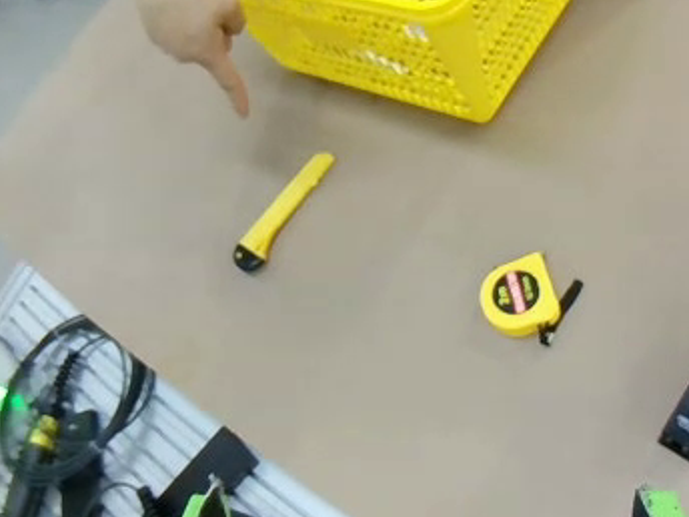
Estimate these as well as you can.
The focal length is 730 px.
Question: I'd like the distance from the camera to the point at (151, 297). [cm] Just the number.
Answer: 82.7

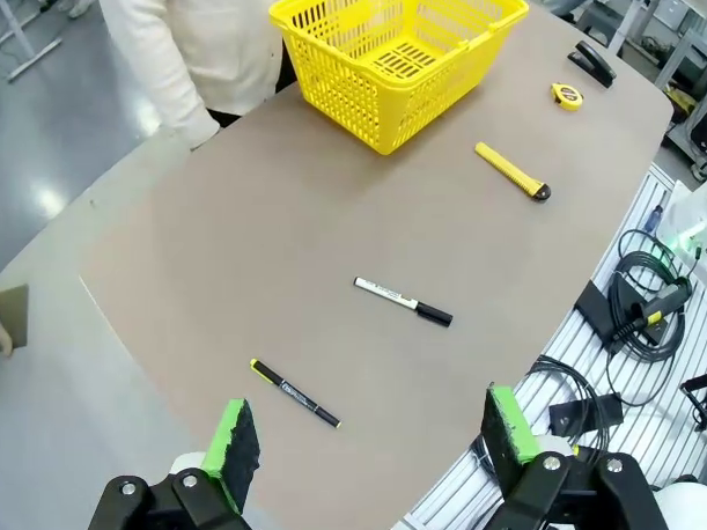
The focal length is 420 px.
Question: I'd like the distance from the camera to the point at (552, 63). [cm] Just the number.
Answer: 77.0

